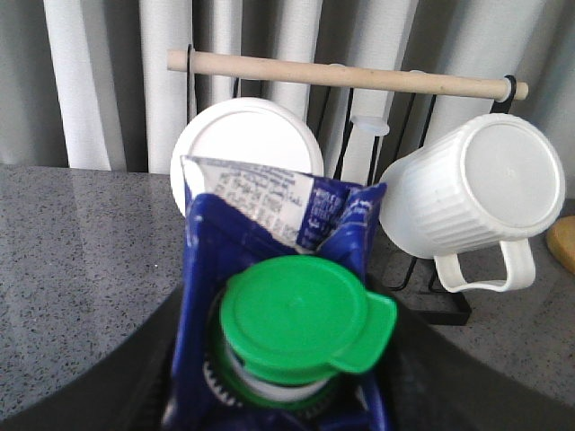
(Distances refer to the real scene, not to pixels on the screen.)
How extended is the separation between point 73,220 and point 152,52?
0.563ft

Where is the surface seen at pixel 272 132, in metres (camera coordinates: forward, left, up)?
(0.247, 0.009, 0.036)

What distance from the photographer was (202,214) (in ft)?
0.29

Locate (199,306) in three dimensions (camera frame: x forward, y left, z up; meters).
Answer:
(0.084, 0.017, -0.021)

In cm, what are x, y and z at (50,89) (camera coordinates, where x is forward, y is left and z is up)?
(46.5, 24.8, 11.1)

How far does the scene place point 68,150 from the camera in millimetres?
475

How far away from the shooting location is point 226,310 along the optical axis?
3.21 inches

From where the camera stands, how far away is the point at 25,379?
27.4 cm

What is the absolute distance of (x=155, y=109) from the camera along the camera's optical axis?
0.45m

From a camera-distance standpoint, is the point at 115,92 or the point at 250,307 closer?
the point at 250,307

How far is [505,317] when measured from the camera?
371mm

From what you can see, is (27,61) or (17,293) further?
(27,61)

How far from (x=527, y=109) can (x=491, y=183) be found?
13.27 inches

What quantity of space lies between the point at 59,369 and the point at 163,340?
24.9 cm

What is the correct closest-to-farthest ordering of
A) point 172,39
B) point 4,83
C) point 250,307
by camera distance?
point 250,307, point 172,39, point 4,83

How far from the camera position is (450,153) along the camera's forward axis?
0.26 metres

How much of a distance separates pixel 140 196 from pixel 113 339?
180 millimetres

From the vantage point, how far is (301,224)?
10.0cm

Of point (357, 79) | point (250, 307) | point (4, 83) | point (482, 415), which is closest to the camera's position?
point (482, 415)

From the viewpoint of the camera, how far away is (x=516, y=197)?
25.5 cm

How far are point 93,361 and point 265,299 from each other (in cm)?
25.5

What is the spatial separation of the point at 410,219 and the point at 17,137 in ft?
1.34

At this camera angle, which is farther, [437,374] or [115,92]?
[115,92]
